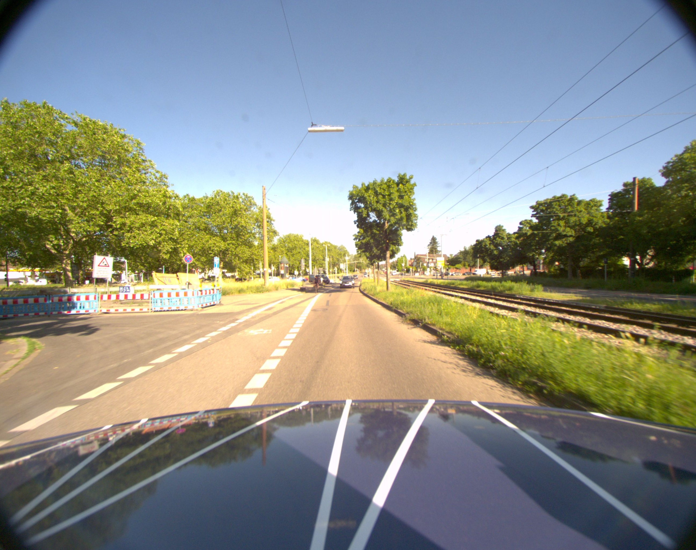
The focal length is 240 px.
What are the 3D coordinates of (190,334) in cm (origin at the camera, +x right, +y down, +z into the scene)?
(-501, 178, 770)

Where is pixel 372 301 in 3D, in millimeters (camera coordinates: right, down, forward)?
(1414, 1467, 15002)

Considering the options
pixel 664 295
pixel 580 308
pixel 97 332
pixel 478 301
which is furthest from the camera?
pixel 664 295

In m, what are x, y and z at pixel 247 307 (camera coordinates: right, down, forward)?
(-5.88, 1.71, 14.19)

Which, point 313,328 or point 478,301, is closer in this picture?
point 313,328

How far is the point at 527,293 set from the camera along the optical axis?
15958 millimetres

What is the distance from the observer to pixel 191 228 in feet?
129

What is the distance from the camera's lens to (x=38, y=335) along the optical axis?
27.8 feet

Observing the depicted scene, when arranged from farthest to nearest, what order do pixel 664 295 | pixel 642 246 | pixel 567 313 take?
1. pixel 642 246
2. pixel 664 295
3. pixel 567 313

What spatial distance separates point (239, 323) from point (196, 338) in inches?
82.1

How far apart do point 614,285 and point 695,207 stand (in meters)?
7.68

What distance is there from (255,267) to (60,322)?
37.4 m

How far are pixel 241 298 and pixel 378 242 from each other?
11552mm

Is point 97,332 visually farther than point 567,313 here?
No

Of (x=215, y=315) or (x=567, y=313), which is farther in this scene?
(x=215, y=315)

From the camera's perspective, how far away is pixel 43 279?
262ft

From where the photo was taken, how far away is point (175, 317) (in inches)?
445

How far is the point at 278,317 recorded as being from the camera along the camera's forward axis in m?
10.1

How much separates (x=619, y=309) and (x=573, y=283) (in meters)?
22.9

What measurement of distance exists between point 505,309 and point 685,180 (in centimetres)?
2059

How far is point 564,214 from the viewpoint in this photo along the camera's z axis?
104 ft

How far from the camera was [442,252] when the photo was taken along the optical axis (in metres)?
70.8

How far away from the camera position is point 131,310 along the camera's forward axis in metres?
14.6
